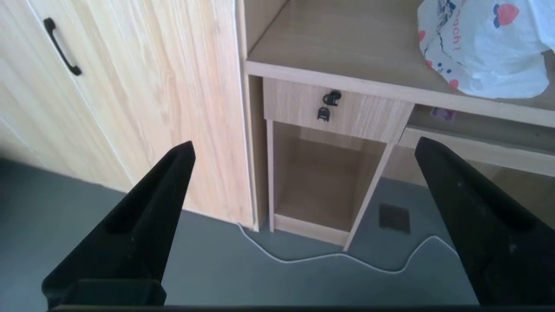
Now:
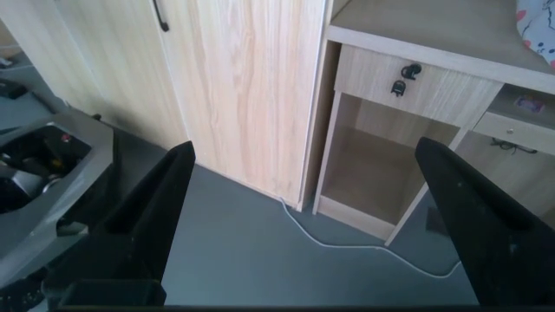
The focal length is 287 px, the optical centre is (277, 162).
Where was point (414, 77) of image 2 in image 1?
[335, 103]
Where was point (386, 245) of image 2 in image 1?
[344, 251]
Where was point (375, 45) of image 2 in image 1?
[293, 77]
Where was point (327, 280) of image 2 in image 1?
[291, 297]
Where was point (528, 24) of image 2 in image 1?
[427, 47]
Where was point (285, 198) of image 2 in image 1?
[240, 221]
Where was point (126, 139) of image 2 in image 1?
[60, 181]
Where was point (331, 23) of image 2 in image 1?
[248, 58]
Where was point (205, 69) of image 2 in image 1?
[129, 109]
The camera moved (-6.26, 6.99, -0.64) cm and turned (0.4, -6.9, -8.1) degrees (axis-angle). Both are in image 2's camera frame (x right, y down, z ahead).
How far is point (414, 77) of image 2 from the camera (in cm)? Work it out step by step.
Same point in image 1: (335, 103)
Lens distortion: small
Without the rotation = (335, 103) rotated by (-0.4, 6.9, 8.1) degrees = (380, 115)
Disparity in y = 115 − 77 = 38 px
Pixels from centre = 115 − 162 = -47 px
Depth = (focal length × move down − pixels from centre × move ahead) ÷ disparity = (287 × 6.99 − (-47) × (-0.64)) ÷ 38 = (2006.13 − 30.08) ÷ 38 = 1976.05 ÷ 38 = 52.0 cm
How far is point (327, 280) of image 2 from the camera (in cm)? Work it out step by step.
Same point in image 1: (291, 297)
Lens distortion: small
Without the rotation = (291, 297) rotated by (-0.4, 6.9, 8.1) degrees = (306, 304)
Disparity in y = 304 − 280 = 24 px
Pixels from centre = 304 − 162 = 142 px
Depth = (focal length × move down − pixels from centre × move ahead) ÷ disparity = (287 × 6.99 − 142 × (-0.64)) ÷ 24 = (2006.13 − (-90.88)) ÷ 24 = 2097.01 ÷ 24 = 87.4 cm
